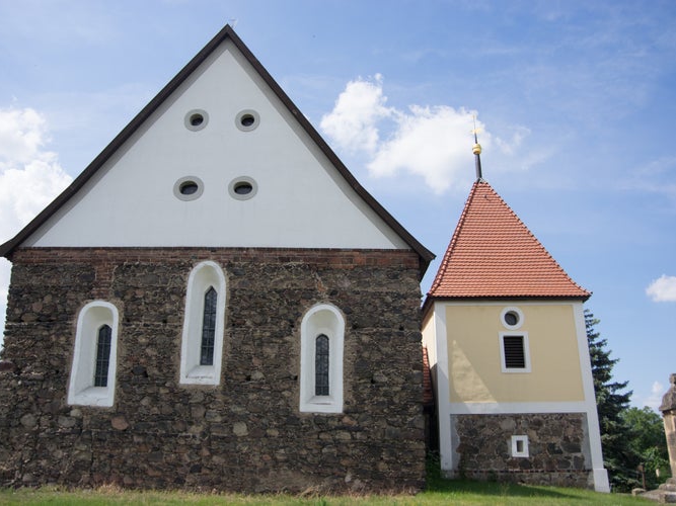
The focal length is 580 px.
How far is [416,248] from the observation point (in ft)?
38.2

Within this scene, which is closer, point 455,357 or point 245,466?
point 245,466

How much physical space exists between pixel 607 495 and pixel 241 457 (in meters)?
8.30

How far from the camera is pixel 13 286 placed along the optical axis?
38.2 ft

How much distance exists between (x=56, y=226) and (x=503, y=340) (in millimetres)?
11303

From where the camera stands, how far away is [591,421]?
48.3 ft

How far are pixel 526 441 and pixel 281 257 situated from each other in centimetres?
800

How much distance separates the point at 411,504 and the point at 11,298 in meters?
8.66

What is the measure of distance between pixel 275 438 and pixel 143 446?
244 cm

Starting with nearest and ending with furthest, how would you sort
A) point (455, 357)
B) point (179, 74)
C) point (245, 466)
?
point (245, 466)
point (179, 74)
point (455, 357)

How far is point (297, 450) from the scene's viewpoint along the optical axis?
10589mm

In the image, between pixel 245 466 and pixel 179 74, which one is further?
pixel 179 74

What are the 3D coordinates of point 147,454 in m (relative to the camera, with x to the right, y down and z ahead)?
(-3.51, 3.72, 10.61)

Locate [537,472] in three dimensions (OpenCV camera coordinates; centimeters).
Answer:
(489, 538, 1434)

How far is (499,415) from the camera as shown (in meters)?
14.8

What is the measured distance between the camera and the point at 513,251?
1717 centimetres

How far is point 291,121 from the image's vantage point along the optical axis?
41.2 feet

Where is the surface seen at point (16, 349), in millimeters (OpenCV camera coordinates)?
(-6280, 1892, 11219)

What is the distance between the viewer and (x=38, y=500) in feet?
30.0

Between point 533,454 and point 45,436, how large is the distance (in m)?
11.1

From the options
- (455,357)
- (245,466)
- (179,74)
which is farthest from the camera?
(455,357)

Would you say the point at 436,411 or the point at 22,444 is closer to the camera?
the point at 22,444

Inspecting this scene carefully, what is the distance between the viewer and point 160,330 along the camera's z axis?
11.3 meters
